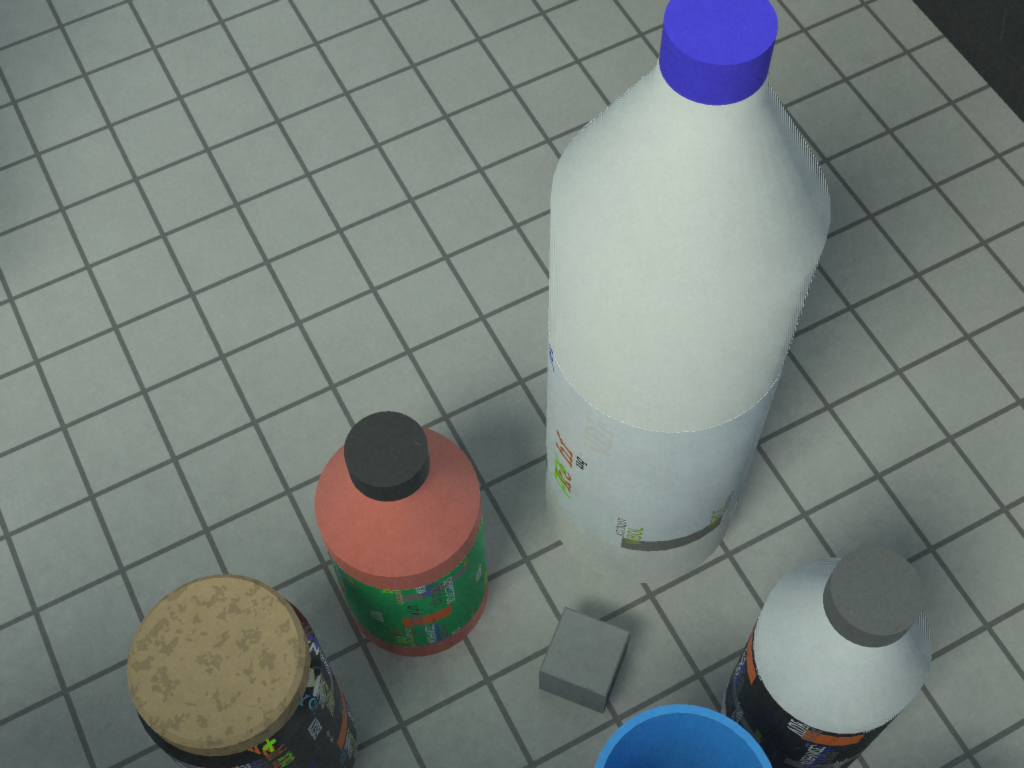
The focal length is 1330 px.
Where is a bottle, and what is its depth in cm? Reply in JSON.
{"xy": [675, 294], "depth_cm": 39.5}
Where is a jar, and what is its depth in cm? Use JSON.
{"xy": [237, 680], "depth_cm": 44.7}
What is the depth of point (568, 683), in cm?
55.5
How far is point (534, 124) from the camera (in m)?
0.729
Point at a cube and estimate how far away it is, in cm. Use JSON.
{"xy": [583, 660], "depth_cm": 55.7}
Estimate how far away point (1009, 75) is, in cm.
71.9
